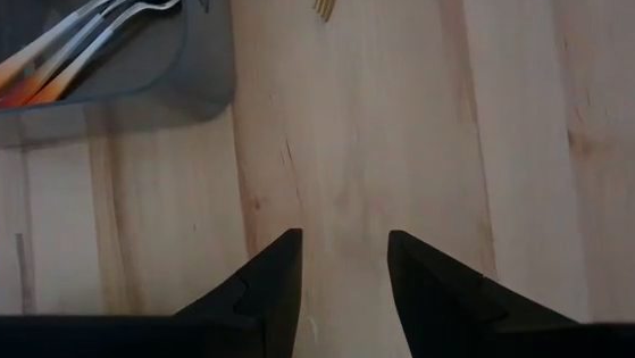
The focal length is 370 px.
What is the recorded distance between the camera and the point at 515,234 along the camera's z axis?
0.197 m

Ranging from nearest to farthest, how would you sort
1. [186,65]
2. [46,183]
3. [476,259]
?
[186,65], [476,259], [46,183]

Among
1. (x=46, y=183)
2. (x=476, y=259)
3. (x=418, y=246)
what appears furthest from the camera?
(x=46, y=183)

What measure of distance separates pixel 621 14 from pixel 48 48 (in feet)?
1.061

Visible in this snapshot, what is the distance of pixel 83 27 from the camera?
0.216 m

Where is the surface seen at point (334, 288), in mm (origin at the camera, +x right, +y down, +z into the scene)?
(10, 61, 204)

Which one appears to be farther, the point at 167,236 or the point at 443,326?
the point at 167,236

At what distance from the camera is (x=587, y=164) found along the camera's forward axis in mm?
196

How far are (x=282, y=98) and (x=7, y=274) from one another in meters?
0.198

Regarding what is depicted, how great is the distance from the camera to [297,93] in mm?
211

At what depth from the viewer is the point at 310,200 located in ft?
0.680

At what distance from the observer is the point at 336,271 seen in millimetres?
204

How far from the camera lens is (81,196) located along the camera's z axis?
0.218m

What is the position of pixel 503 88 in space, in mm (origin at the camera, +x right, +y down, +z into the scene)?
(102, -50, 202)

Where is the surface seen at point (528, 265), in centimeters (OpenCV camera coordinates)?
(11.4, 4.7, 19.6)

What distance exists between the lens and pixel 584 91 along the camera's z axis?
0.198 m

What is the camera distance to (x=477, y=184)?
20.0cm

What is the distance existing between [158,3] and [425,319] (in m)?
0.228

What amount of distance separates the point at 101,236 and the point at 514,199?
9.31 inches

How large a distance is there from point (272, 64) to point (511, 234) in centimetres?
16.4

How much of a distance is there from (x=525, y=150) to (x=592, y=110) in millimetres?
41

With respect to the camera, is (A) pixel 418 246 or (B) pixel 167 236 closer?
(A) pixel 418 246

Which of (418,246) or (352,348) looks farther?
(352,348)
